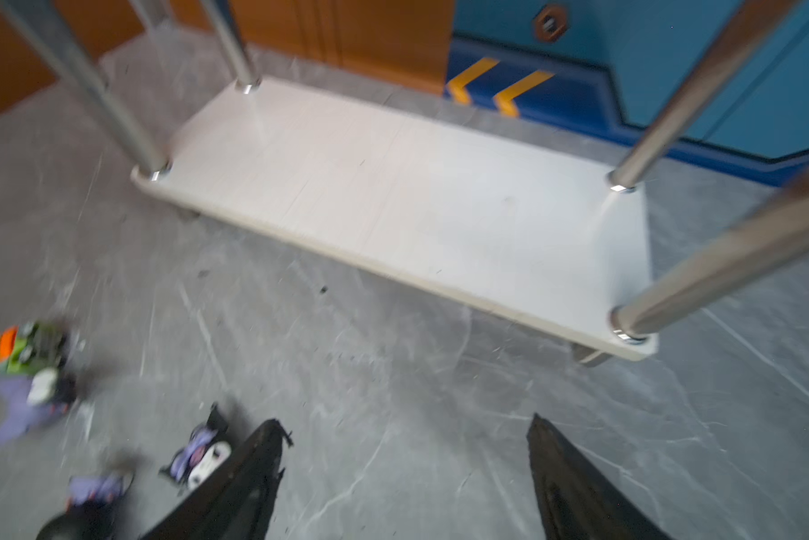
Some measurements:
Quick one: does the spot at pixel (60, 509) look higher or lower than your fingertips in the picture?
Lower
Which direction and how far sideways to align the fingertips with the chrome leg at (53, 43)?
9.8 in left
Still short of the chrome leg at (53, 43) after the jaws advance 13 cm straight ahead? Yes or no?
Yes
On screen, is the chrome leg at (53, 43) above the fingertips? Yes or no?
Yes
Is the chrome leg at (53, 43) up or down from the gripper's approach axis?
Up
